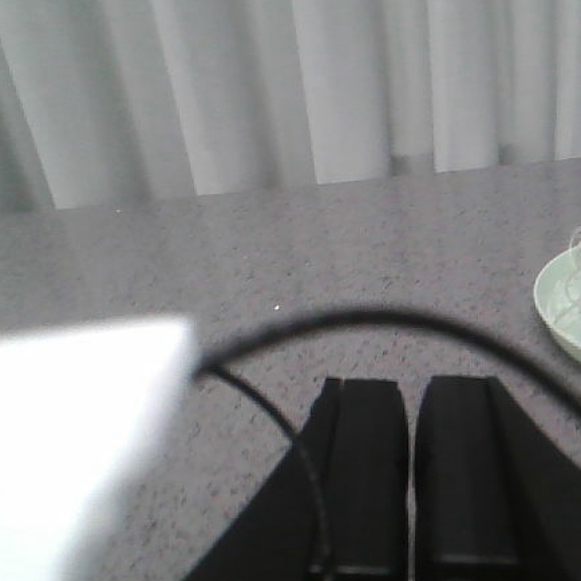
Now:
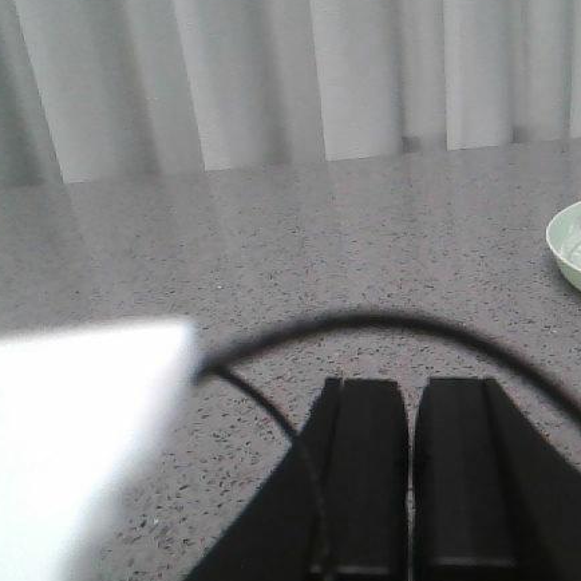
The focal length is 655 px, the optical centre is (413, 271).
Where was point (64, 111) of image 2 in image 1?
[54, 139]
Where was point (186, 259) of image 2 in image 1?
[186, 306]
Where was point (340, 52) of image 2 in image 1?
[329, 80]
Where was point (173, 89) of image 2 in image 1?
[162, 113]
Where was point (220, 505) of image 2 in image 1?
out of view
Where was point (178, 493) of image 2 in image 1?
out of view
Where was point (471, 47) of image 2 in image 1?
[458, 74]
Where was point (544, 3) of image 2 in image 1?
[529, 28]
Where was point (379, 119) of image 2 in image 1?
[368, 143]
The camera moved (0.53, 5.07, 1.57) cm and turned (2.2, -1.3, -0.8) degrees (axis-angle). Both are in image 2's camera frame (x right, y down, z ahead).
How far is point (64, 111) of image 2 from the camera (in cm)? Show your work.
In image 1: (54, 139)
Lens distortion: small
With the camera's turn undone = (54, 139) rotated by (-2.2, 1.3, 0.8) degrees = (77, 162)
Shift in y = 162 − 111 = 51 px
Pixels from centre = 162 − 271 = -109 px
Depth = (focal length × move down − pixels from centre × move ahead) ÷ shift = (655 × 5.07 − (-109) × 1.57) ÷ 51 = (3320.85 − (-171.13)) ÷ 51 = 3491.98 ÷ 51 = 68.5 cm
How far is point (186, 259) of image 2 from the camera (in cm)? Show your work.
In image 1: (186, 306)
Lens distortion: small
With the camera's turn undone = (186, 306) rotated by (-2.2, 1.3, 0.8) degrees = (201, 328)
Shift in y = 328 − 259 = 69 px
Pixels from centre = 328 − 271 = 57 px
Depth = (focal length × move down − pixels from centre × move ahead) ÷ shift = (655 × 5.07 − 57 × 1.57) ÷ 69 = (3320.85 − 89.49) ÷ 69 = 3231.36 ÷ 69 = 46.8 cm
